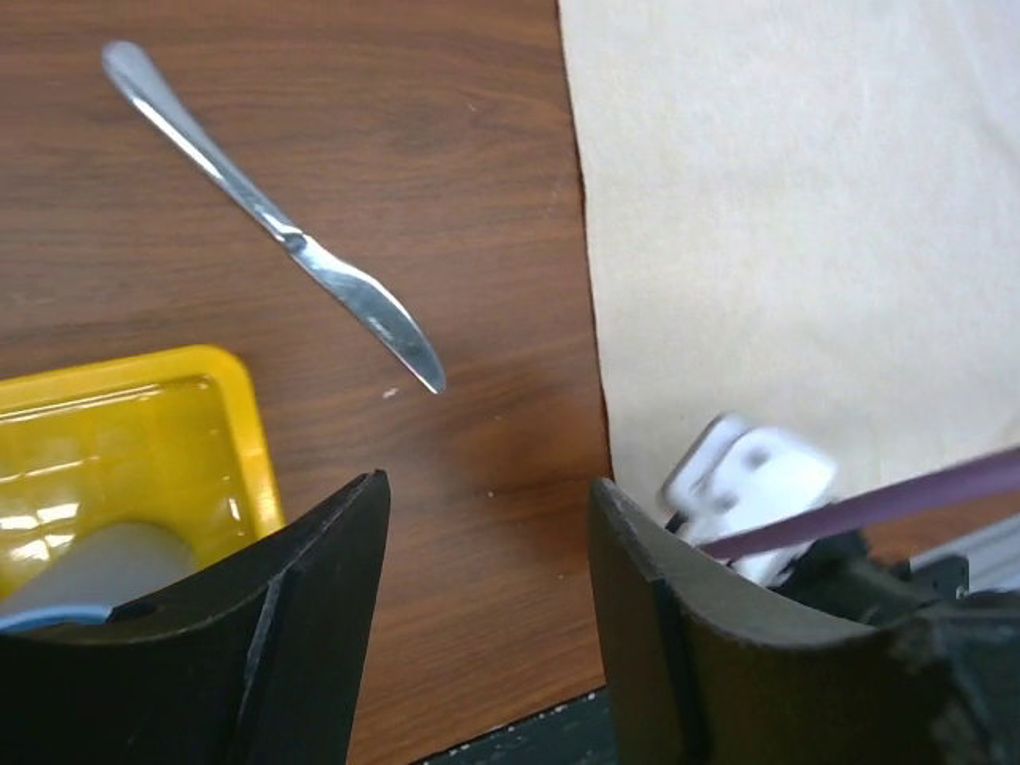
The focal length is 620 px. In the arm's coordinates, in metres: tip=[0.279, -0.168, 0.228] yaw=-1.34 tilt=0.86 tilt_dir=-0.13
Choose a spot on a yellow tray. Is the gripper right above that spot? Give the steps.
Yellow tray: pixel (153, 439)
Where the gripper would land: (355, 412)
Error right in the picture ~ -0.098 m
Error up in the picture ~ -0.009 m
Picture right, in the arm's axes = (cos(yaw), sin(yaw)) = (cos(-1.34), sin(-1.34)) = (0.229, -0.973)
Picture up, in the arm's axes = (-sin(yaw), cos(yaw)) = (0.973, 0.229)
Move = error right * picture right + error up * picture up = -0.098 * (0.229, -0.973) + (-0.009) * (0.973, 0.229) = (-0.031, 0.093) m
Goal = tip + move = (0.279, -0.168) + (-0.031, 0.093) = (0.248, -0.075) m
Length of the move = sqrt((-0.031)**2 + 0.093**2) = 0.098 m
Lined up (within 0.02 m)? 0.098 >= 0.02, so no
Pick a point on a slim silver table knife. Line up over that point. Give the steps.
Slim silver table knife: pixel (133, 72)
Where the gripper would land: (355, 412)
Error right in the picture ~ -0.102 m
Error up in the picture ~ 0.163 m
Picture right, in the arm's axes = (cos(yaw), sin(yaw)) = (cos(-1.34), sin(-1.34)) = (0.229, -0.973)
Picture up, in the arm's axes = (-sin(yaw), cos(yaw)) = (0.973, 0.229)
Move = error right * picture right + error up * picture up = -0.102 * (0.229, -0.973) + 0.163 * (0.973, 0.229) = (0.135, 0.137) m
Goal = tip + move = (0.279, -0.168) + (0.135, 0.137) = (0.414, -0.031) m
Length of the move = sqrt(0.135**2 + 0.137**2) = 0.192 m
Lined up already (within 0.02 m)? 0.192 >= 0.02, so no
